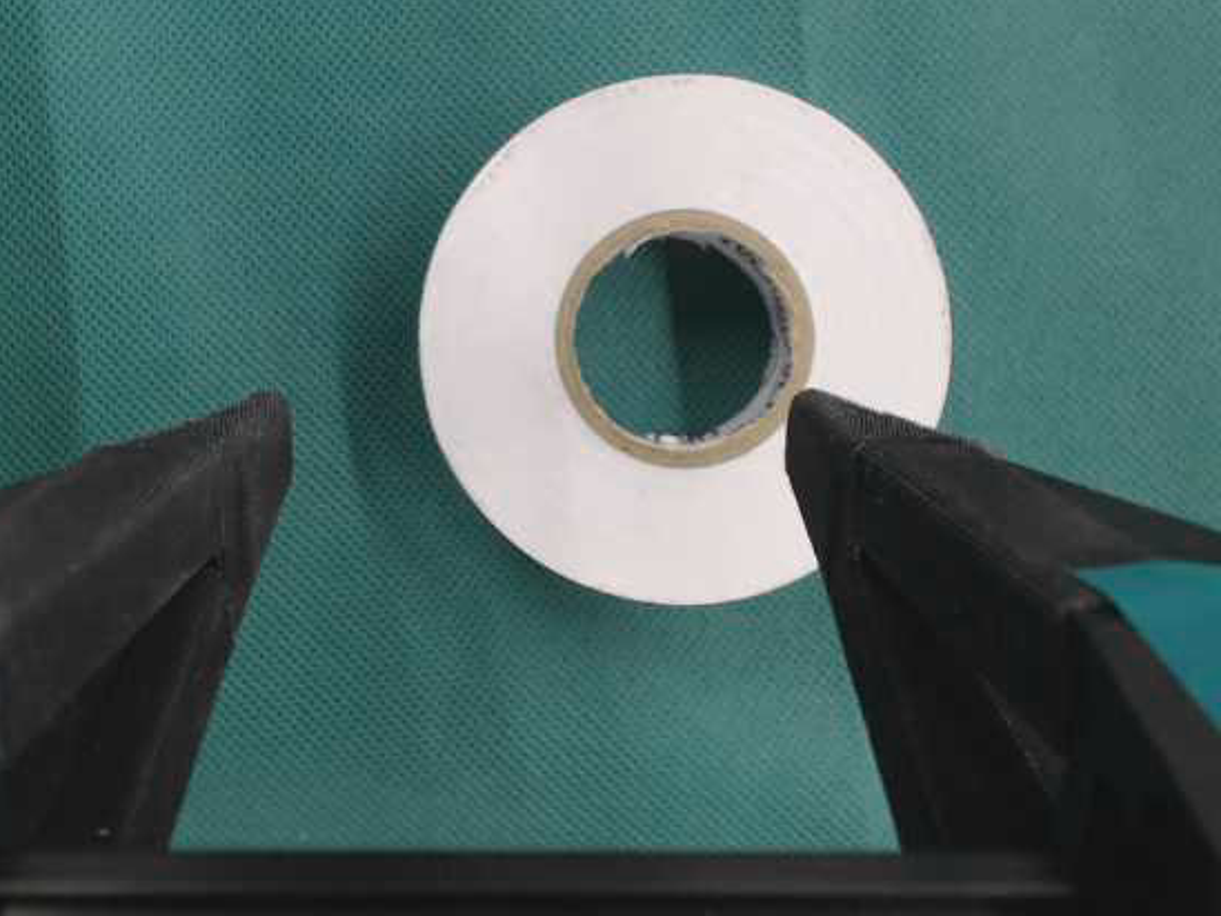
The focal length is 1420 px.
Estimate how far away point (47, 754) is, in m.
0.127
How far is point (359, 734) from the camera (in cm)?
21.8
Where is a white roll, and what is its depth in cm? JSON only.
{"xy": [728, 165], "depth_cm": 20.2}
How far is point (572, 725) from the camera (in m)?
0.218
